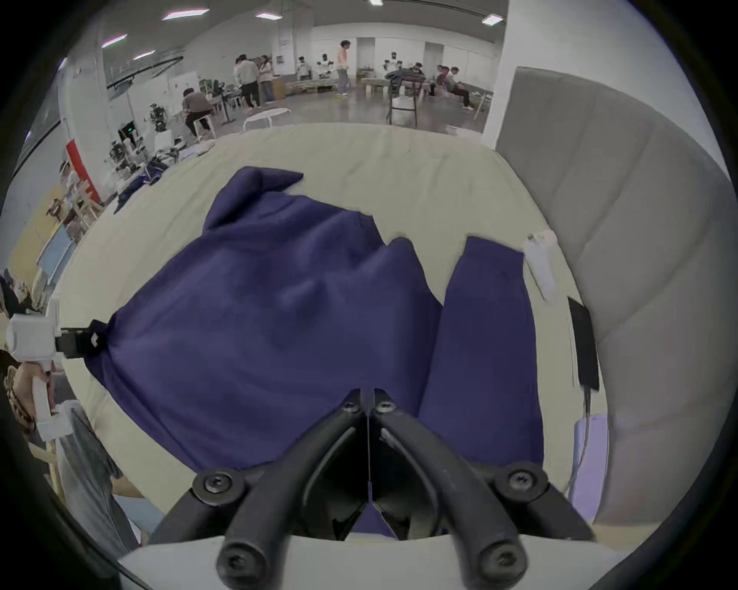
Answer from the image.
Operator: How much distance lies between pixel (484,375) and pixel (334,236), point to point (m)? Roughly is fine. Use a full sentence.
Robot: distance from pixel (484,375) to pixel (334,236) is roughly 0.26 m
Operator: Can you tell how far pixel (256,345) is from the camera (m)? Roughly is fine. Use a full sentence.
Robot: In this image, the depth of pixel (256,345) is roughly 0.22 m.
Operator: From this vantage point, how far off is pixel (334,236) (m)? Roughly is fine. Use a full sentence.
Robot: The picture puts pixel (334,236) at a depth of 0.30 m.
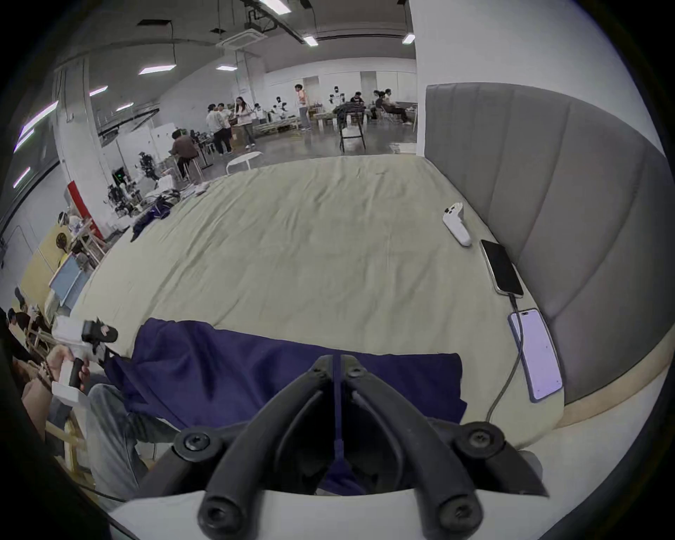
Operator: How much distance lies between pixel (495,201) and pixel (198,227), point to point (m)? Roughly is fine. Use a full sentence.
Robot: distance from pixel (495,201) to pixel (198,227) is roughly 0.90 m
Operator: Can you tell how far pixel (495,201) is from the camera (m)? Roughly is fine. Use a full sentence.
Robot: In this image, the depth of pixel (495,201) is roughly 0.37 m.
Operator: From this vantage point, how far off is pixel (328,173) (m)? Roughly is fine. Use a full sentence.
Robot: The picture puts pixel (328,173) at a depth of 0.74 m.
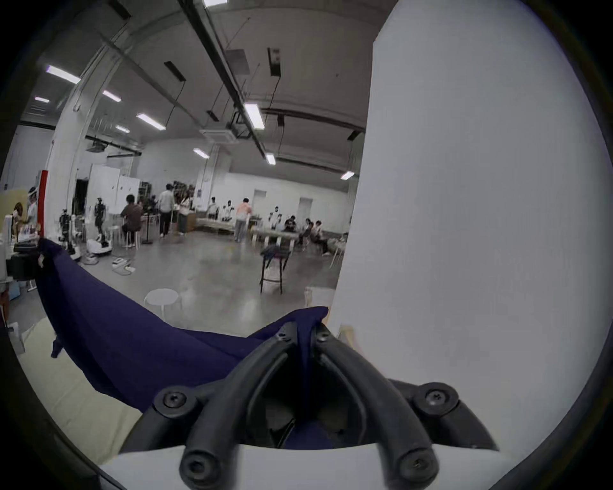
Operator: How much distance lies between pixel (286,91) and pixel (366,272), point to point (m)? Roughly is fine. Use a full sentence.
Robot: distance from pixel (286,91) to pixel (366,272) is roughly 5.83 m
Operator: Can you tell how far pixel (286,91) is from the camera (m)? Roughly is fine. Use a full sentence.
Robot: In this image, the depth of pixel (286,91) is roughly 4.12 m.
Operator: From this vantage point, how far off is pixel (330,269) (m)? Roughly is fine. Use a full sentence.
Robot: The picture puts pixel (330,269) at a depth of 5.03 m.
